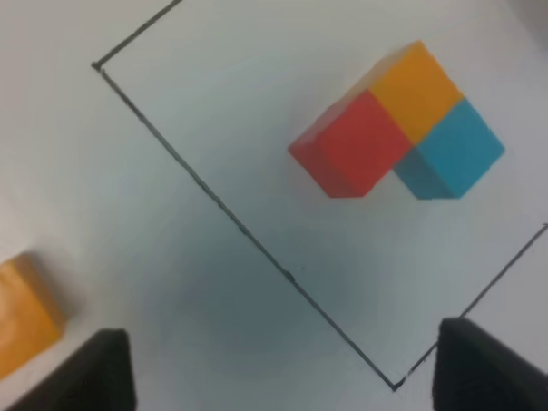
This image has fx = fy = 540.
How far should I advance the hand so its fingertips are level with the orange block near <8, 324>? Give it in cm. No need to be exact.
about 10 cm
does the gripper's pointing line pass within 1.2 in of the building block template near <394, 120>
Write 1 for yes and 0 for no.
0
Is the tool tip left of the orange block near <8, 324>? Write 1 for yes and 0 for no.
0
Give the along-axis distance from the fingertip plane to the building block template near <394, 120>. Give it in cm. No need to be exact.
about 17 cm
